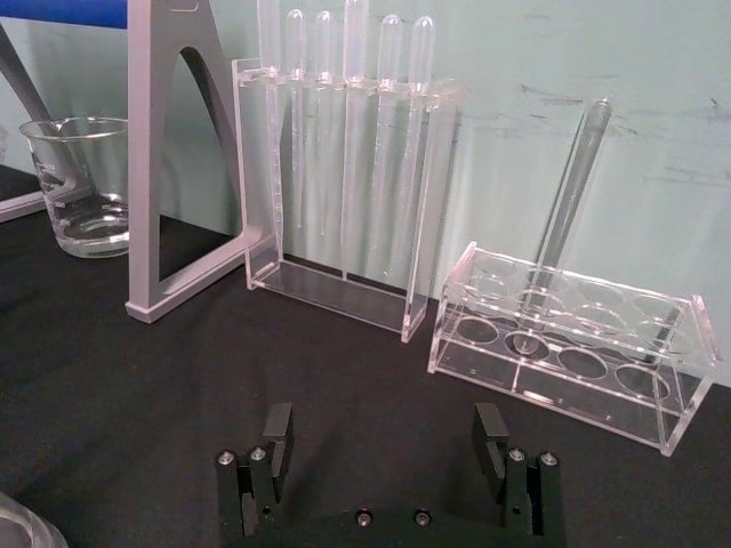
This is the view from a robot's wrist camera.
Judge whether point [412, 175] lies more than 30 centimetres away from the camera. yep
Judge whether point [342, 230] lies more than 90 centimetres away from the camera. nope
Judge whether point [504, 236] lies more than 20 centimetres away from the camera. yep
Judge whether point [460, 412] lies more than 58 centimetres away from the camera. nope
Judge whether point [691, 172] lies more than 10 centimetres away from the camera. yep
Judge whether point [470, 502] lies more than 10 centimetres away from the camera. yep
